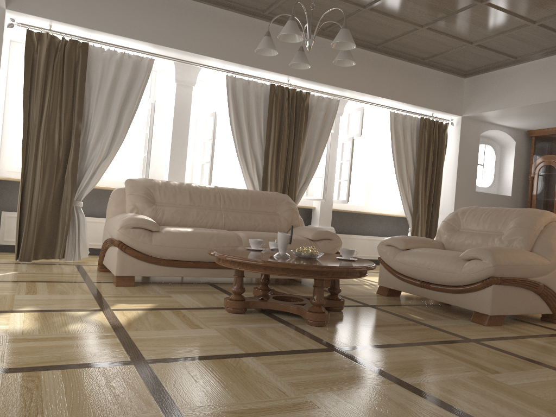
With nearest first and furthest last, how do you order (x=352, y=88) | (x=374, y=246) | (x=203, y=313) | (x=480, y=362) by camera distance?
1. (x=480, y=362)
2. (x=203, y=313)
3. (x=352, y=88)
4. (x=374, y=246)

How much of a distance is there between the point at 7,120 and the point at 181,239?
2823 millimetres

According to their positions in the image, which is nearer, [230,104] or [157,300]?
[157,300]

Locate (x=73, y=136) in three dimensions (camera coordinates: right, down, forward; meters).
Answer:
(-2.05, -0.72, 4.81)

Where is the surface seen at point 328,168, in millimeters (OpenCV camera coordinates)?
(666, -529, 6389)

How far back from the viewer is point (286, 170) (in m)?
5.87

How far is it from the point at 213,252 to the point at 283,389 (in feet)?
4.58

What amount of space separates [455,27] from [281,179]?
8.52 ft

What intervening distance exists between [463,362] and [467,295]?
4.14ft

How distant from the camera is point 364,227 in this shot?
24.2 feet

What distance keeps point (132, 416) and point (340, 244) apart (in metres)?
3.30

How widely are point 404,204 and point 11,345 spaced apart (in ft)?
18.4

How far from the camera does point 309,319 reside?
2953mm

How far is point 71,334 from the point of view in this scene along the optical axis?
2347 mm

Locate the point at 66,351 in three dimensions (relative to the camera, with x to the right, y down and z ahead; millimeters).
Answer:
(-918, 621, 2089)

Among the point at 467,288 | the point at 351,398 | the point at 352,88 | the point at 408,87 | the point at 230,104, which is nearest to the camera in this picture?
the point at 351,398

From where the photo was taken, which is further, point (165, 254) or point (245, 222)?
point (245, 222)

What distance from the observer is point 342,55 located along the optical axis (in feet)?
11.3

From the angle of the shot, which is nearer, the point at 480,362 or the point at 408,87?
the point at 480,362

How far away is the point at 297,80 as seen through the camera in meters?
5.85

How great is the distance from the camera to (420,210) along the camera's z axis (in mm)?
6738

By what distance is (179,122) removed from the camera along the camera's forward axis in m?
5.66

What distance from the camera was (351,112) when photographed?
22.4 feet
